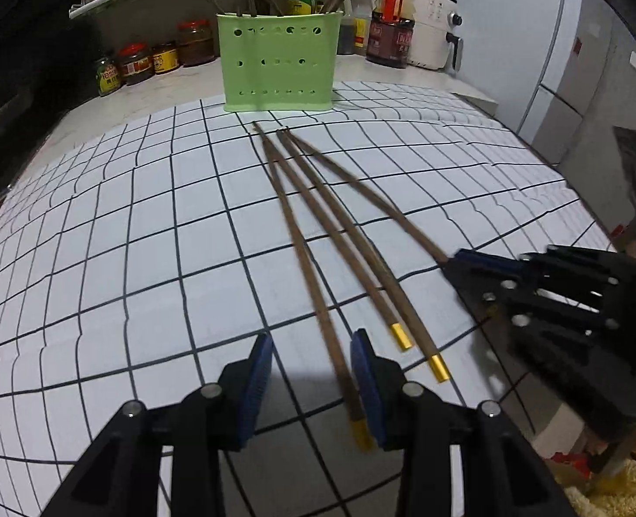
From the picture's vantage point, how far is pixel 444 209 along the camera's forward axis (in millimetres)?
201

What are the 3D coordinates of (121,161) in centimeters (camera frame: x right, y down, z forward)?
(-20.9, -10.9, 21.8)

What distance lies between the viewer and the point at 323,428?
105mm

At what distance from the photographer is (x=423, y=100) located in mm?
390

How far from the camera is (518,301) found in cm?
9.8

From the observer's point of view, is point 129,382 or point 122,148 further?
point 122,148

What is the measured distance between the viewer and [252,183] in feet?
0.659

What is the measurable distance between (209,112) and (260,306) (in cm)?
28.8

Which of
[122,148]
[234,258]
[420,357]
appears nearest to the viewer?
[420,357]

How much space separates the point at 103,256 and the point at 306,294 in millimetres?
149

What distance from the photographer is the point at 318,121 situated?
0.901ft

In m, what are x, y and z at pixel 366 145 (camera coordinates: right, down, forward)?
(0.049, -0.114, 0.252)

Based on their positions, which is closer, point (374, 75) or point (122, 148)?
point (122, 148)

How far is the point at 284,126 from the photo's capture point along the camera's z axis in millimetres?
263

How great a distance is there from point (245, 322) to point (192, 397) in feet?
0.222

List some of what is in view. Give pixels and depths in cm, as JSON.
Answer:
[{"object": "green holder", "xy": [279, 55], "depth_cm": 23.9}, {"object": "checked mat", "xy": [136, 243], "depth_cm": 15.7}]

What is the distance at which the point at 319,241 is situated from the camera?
168mm

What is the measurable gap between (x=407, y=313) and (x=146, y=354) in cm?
14.5
